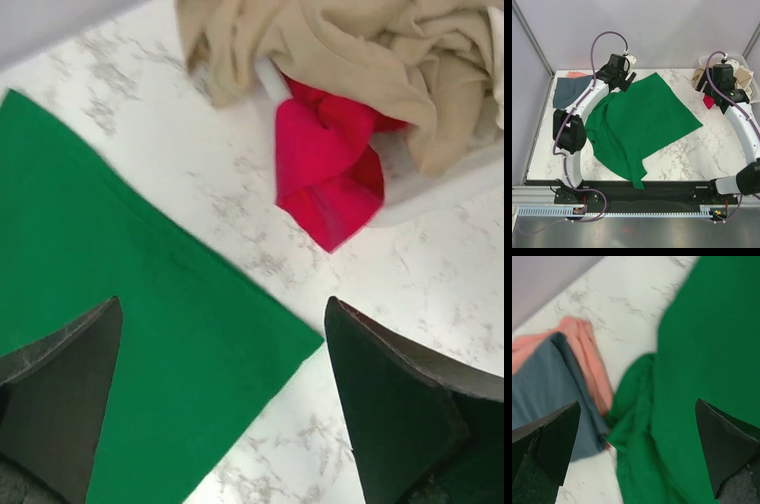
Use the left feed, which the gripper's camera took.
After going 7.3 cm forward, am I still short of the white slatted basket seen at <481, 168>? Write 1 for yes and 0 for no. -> 1
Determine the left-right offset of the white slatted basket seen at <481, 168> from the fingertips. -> 17.7 cm right.
